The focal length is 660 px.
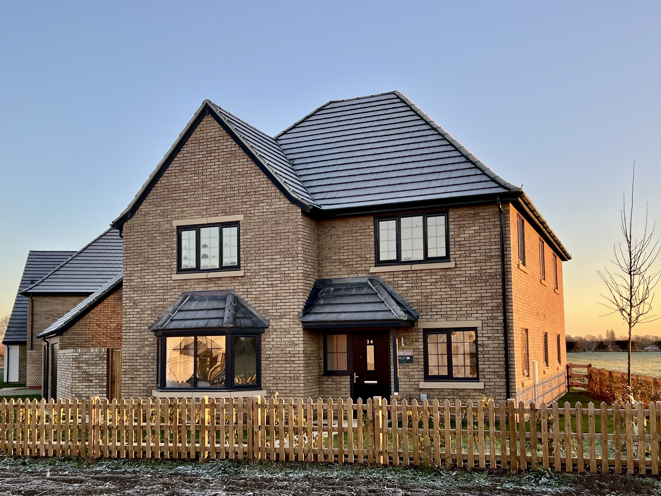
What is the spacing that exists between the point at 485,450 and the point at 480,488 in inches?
86.9

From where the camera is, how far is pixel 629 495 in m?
9.83

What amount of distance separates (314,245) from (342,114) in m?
5.75

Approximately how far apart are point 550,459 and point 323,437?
411cm

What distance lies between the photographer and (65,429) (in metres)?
13.4

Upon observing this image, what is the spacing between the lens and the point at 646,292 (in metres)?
20.7

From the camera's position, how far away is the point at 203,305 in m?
19.0

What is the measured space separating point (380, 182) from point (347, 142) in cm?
287

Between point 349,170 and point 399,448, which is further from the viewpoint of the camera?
point 349,170

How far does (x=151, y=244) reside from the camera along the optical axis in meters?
20.0

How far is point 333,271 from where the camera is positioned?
19.3m

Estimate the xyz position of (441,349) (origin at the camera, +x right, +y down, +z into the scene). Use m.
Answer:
(3.02, 2.76, 17.99)

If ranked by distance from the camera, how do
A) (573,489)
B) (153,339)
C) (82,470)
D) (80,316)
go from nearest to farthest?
(573,489), (82,470), (153,339), (80,316)

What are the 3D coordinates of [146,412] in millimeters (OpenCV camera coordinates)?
(-3611, 3220, 12981)

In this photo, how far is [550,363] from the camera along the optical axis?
82.1 feet

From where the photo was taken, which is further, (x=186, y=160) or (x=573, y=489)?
(x=186, y=160)

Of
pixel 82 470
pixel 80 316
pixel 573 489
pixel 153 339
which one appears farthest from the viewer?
pixel 80 316

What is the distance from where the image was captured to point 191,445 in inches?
494

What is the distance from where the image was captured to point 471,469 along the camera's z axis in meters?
11.2

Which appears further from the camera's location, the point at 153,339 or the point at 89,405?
the point at 153,339

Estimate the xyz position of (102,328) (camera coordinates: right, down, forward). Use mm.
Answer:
(-8106, 2856, 23522)

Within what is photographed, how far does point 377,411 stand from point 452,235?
747 centimetres

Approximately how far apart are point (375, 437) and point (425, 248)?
7.61 meters
